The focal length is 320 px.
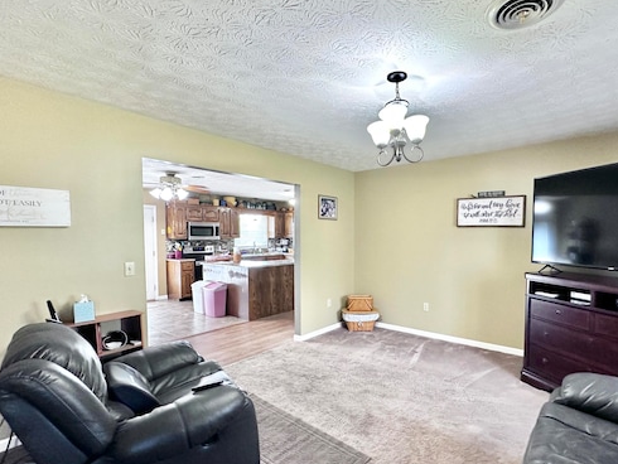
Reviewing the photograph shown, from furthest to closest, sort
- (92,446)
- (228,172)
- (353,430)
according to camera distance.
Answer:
(228,172) → (353,430) → (92,446)

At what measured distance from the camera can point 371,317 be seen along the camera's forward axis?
452cm

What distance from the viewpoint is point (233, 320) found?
5.40 meters

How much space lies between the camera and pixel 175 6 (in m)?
1.51

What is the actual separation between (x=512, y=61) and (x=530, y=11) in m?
0.43

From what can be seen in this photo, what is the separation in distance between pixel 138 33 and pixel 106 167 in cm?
137

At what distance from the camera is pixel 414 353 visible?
361 cm

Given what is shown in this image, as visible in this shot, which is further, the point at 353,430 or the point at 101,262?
the point at 101,262

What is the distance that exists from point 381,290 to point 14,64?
431cm

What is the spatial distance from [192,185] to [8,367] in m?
6.39

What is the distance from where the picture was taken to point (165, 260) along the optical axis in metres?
7.56

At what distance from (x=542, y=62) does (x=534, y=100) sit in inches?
23.0

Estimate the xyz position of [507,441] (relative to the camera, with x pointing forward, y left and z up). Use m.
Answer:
(1.95, -1.38, -1.46)

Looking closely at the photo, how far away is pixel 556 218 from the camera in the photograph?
276 cm

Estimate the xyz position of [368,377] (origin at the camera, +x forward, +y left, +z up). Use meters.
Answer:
(3.04, -0.62, -1.48)

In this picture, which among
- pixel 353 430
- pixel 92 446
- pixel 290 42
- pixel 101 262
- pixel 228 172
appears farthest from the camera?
pixel 228 172

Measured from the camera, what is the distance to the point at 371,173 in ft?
16.1

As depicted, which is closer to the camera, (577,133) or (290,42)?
(290,42)

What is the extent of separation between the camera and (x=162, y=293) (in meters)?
7.51

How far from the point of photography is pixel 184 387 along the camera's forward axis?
6.73 feet

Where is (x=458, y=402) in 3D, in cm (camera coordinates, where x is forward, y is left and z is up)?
(248, -129, -147)

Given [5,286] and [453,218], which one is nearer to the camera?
[5,286]

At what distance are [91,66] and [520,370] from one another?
436 cm
